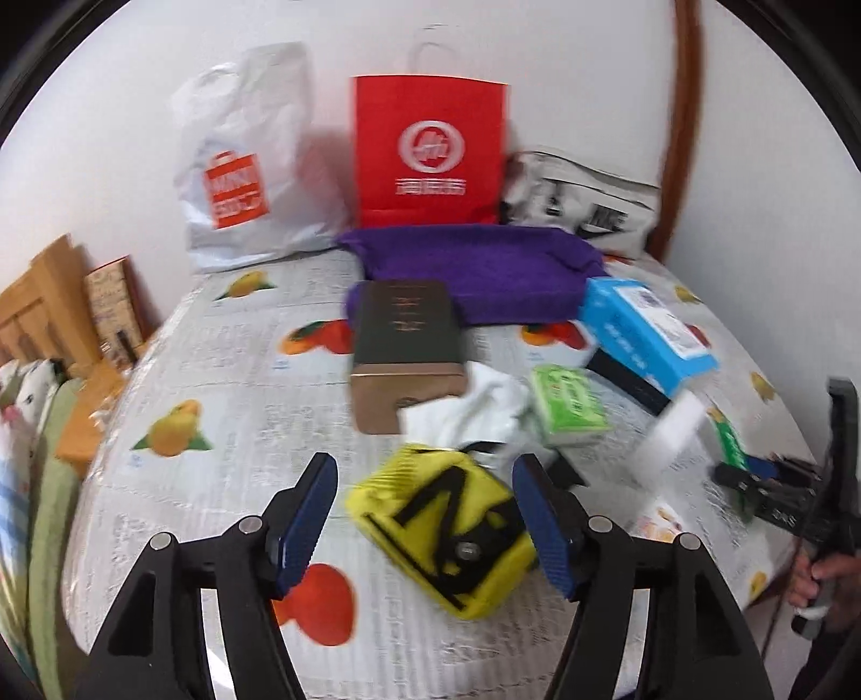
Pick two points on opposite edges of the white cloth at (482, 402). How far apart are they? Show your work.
Physical size ≈ 9.0 cm
Edges: (398, 412), (529, 397)
Size in the image = sqrt((529 - 398)^2 + (412 - 397)^2) = 132 px
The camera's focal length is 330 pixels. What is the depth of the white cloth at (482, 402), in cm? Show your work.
Depth = focal length * physical size / size in the image = 330 * 9.0 / 132 = 22.5 cm
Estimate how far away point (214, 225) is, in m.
0.357
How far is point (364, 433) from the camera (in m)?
0.239
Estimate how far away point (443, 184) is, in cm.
44.5
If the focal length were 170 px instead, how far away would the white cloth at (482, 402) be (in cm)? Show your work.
Depth = focal length * physical size / size in the image = 170 * 9.0 / 132 = 11.6 cm
